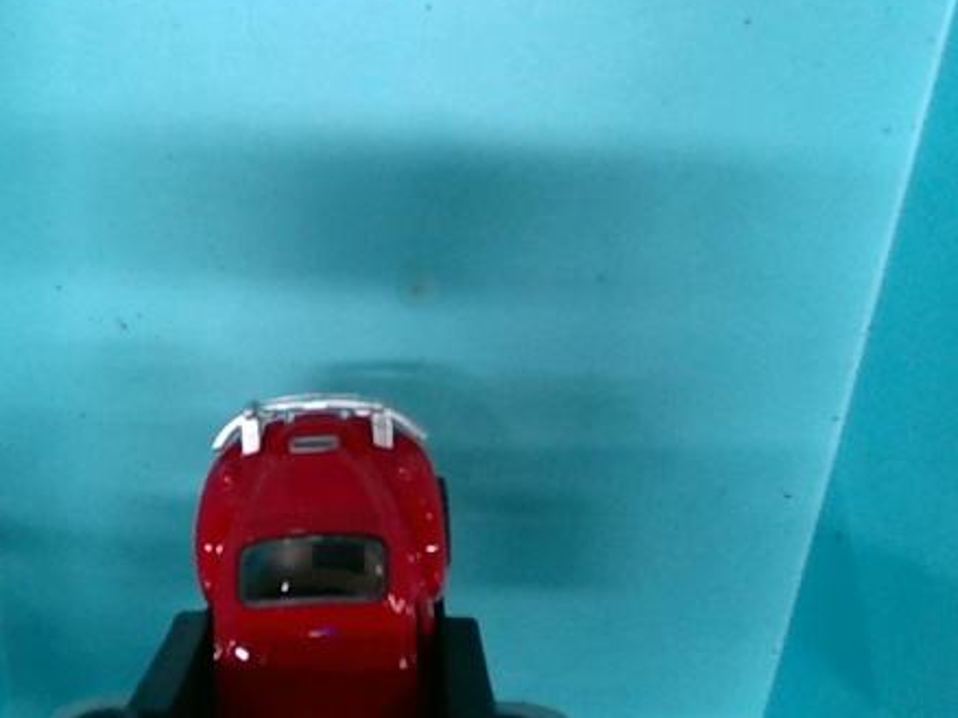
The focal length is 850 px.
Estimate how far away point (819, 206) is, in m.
0.191
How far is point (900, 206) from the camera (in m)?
0.190
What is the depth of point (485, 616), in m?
0.230
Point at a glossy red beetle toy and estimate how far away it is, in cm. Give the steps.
Location: (321, 518)
Edge pixels: (214, 637), (433, 637)
Size in pixels = 433 − 214 = 219 px
Physical size ≈ 3.7 cm
Distance = focal length × physical size / size in pixels = 850 × 3.7 / 219 = 14.4 cm
